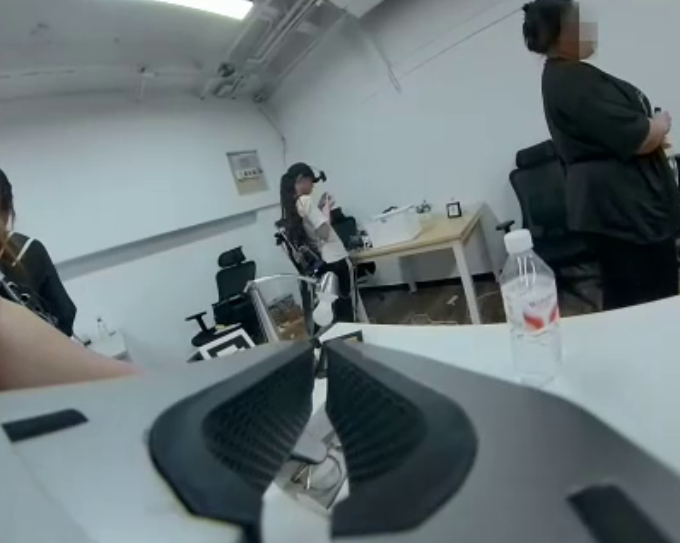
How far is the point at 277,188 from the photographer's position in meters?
3.219

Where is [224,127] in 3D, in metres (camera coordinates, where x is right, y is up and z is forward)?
(-1.410, 1.730, 2.649)

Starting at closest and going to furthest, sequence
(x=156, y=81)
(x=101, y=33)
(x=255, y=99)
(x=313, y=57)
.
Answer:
(x=101, y=33) → (x=156, y=81) → (x=313, y=57) → (x=255, y=99)

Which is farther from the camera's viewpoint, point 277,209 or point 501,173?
point 277,209

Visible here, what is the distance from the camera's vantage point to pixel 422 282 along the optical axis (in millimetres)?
2814

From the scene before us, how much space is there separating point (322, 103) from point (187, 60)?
5.320ft

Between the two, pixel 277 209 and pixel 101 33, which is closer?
pixel 101 33

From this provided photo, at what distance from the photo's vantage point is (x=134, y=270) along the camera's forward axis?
1.998m

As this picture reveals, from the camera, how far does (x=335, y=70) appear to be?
2336 millimetres

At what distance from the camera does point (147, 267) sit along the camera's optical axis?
2.094 meters

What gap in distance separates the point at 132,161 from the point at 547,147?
3602 millimetres

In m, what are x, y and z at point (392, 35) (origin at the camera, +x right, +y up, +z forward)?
(0.565, 2.226, 1.844)

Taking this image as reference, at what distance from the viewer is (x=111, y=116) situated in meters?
1.696

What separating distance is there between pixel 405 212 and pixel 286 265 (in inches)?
78.48

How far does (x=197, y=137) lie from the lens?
7.869 ft

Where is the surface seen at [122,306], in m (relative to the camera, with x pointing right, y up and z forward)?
(-1.922, -0.402, 1.911)

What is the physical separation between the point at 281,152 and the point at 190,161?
1.320m

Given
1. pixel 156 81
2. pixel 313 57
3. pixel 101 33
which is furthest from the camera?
pixel 313 57

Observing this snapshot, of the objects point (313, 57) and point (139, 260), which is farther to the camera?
point (313, 57)

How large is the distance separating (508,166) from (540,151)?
0.318 metres

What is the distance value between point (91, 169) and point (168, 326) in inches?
65.33

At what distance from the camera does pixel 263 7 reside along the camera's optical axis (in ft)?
4.689

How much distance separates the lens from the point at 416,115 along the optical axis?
2.108 meters
